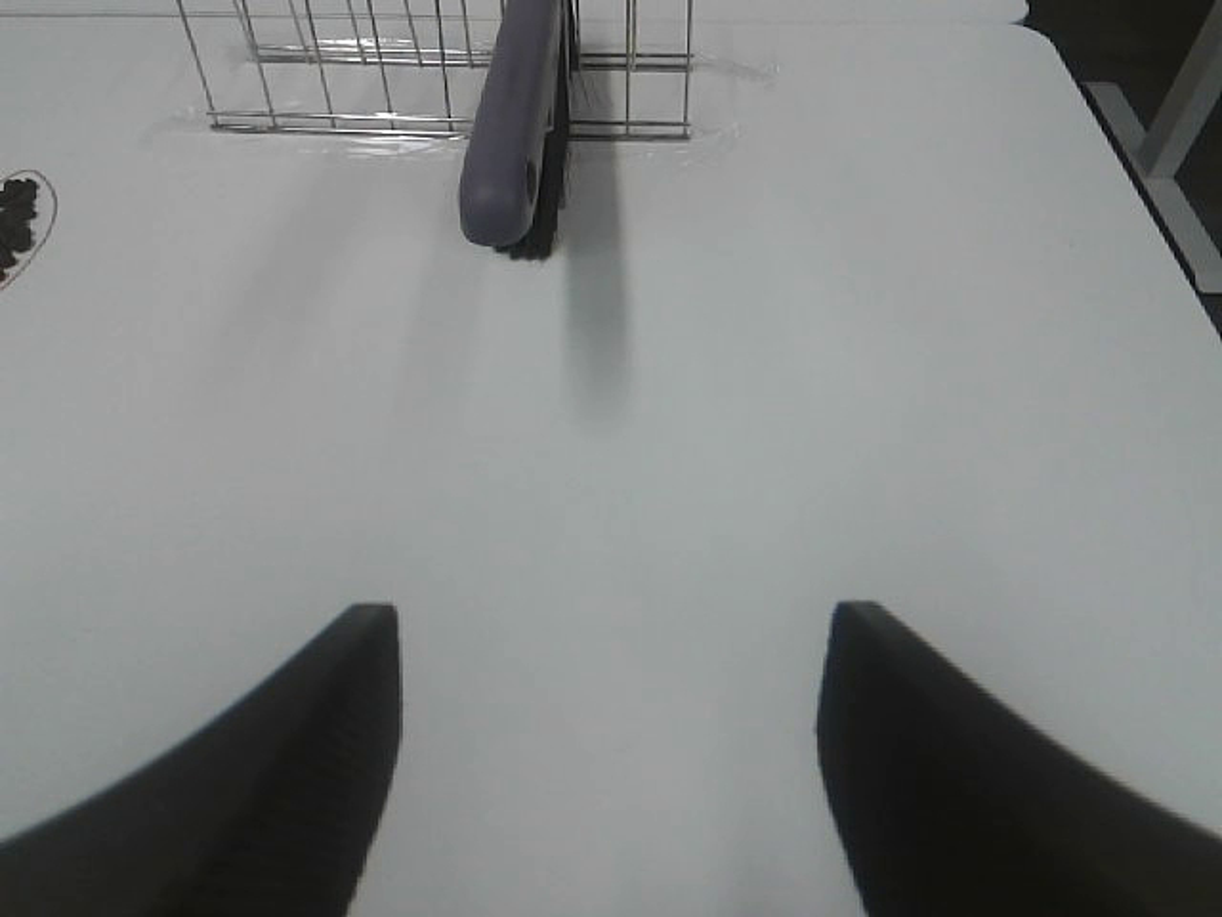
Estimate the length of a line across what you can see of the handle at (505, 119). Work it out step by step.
Physical span ≈ 2.8 cm
Opposite edges: (476, 115), (546, 127)
Span in the image = √((546 − 476)² + (127 − 115)²) = 71 px
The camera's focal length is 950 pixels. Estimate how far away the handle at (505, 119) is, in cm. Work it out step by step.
Distance = focal length × physical span ÷ span in the image = 950 × 2.8 ÷ 71 = 37.5 cm
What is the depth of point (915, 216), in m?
0.553
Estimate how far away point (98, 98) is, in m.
0.607
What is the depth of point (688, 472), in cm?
43.7
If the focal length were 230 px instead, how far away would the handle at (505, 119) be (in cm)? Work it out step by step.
Distance = focal length × physical span ÷ span in the image = 230 × 2.8 ÷ 71 = 9.1 cm
